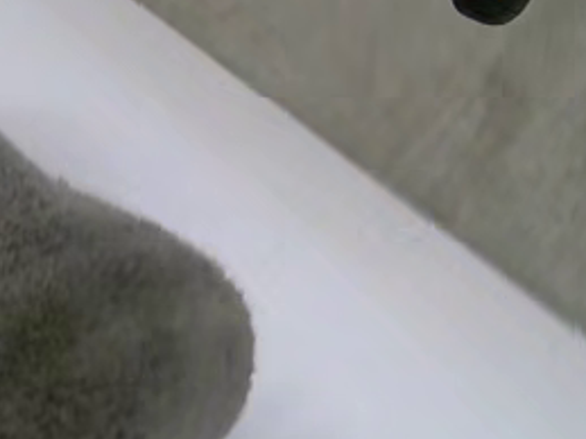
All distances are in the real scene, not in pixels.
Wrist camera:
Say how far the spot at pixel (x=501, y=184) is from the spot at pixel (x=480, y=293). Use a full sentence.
The spot at pixel (x=501, y=184) and the spot at pixel (x=480, y=293) sit about 91 millimetres from each other.
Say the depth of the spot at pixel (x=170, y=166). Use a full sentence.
The camera's distance to the spot at pixel (x=170, y=166) comes out to 536 millimetres.
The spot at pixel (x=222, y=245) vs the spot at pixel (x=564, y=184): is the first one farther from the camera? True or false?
False.
